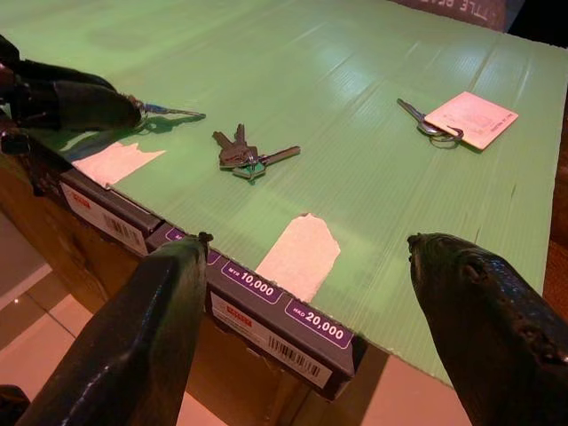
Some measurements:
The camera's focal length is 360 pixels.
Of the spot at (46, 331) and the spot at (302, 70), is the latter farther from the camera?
no
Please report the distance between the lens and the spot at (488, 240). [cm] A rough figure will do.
about 22 centimetres
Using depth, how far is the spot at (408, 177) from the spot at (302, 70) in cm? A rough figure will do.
about 16 centimetres
